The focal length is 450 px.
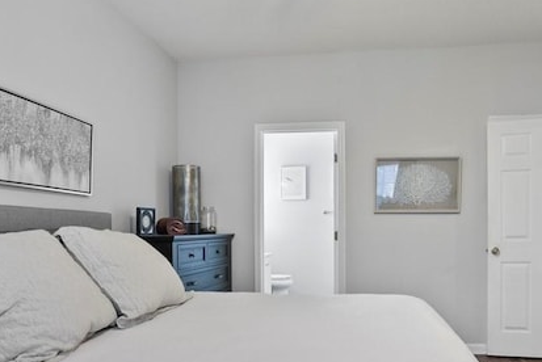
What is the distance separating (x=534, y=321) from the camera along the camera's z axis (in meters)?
3.42

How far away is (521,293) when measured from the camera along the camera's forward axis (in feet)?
11.4

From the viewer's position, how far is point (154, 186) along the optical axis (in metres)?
3.75

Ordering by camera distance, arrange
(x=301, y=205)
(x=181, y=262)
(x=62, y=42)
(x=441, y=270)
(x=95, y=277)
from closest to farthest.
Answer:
(x=95, y=277), (x=62, y=42), (x=181, y=262), (x=441, y=270), (x=301, y=205)

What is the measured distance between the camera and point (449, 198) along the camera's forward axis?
3726 mm

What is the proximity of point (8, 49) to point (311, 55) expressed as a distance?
8.14 ft

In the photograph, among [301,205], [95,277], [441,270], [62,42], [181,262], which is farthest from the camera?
[301,205]

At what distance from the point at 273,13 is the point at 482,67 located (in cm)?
189

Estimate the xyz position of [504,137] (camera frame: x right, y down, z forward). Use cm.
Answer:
(193, -36, 352)

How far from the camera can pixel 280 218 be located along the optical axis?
5647mm

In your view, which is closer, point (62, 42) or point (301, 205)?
point (62, 42)

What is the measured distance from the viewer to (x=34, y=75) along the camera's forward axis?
238cm

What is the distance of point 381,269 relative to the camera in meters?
3.82

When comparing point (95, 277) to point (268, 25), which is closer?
point (95, 277)

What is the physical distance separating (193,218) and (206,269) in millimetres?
596

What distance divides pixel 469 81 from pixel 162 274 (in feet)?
10.0

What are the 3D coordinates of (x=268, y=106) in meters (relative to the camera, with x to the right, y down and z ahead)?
(-0.01, -0.68, 4.11)

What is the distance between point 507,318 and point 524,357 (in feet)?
1.06

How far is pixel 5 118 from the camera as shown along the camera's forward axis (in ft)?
7.09

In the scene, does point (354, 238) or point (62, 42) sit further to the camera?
point (354, 238)

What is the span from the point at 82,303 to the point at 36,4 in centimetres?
168

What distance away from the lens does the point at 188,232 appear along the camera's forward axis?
368 centimetres

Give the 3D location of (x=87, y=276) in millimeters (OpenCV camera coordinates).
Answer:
(-678, 354, 1733)
